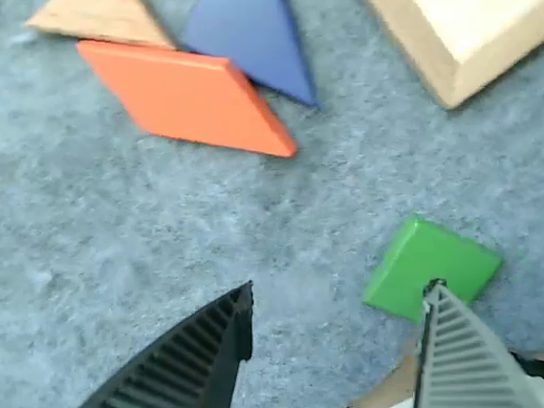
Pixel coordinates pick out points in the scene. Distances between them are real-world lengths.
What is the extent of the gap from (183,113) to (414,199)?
0.267 feet

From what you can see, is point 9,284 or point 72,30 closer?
point 72,30

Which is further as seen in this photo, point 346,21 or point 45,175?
point 45,175

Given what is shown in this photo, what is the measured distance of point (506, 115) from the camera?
0.496 ft

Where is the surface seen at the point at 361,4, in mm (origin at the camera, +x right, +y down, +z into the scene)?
(27, -60, 145)

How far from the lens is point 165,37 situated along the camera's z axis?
145mm

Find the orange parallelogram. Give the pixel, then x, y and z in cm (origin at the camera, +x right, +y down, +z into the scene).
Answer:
(185, 99), at (-2.6, -3.1, 14.5)

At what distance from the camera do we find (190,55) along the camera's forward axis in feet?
0.463

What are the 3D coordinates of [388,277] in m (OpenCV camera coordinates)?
(0.041, 0.026, 0.164)

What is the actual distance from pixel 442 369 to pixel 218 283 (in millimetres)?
102

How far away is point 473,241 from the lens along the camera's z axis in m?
0.160

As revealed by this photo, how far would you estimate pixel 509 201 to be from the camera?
15.9 centimetres

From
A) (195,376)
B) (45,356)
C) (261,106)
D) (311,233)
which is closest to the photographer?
(195,376)

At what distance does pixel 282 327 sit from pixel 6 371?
11.7 cm

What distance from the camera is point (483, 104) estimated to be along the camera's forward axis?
0.151m

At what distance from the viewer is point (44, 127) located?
0.532ft

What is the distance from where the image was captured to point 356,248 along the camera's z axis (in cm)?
16.7

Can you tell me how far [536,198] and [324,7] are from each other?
93 mm
